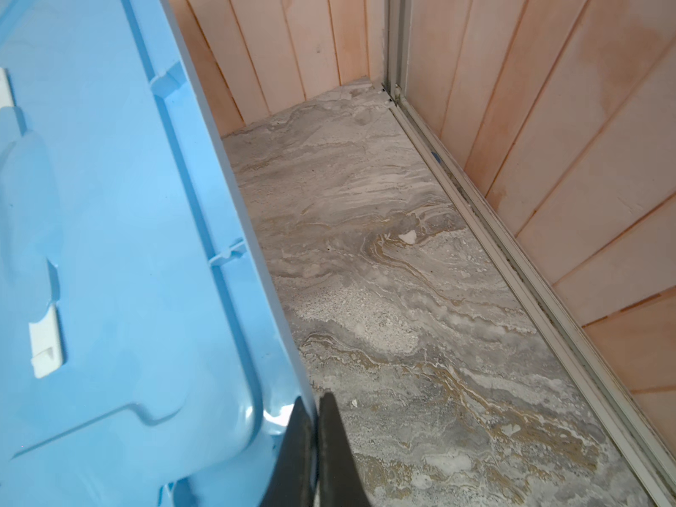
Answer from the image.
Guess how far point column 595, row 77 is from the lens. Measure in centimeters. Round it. 25 cm.
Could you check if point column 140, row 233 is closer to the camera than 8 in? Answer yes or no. Yes.
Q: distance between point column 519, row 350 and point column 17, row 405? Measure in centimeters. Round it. 38 cm.
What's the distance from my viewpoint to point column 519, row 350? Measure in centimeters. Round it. 30 cm.
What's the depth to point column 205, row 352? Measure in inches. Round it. 4 in.
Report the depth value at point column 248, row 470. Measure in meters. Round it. 0.10 m.
